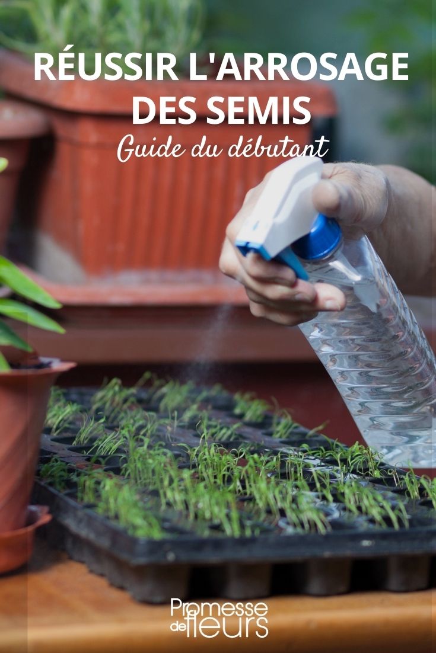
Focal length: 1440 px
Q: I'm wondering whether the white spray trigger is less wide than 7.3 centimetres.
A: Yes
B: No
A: A
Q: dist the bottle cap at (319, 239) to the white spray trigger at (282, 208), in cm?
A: 4 centimetres.
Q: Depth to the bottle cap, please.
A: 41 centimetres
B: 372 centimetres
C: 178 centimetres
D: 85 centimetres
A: D
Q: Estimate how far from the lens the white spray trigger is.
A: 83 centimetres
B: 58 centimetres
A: A
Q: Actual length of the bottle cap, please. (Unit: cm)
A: 3 centimetres.
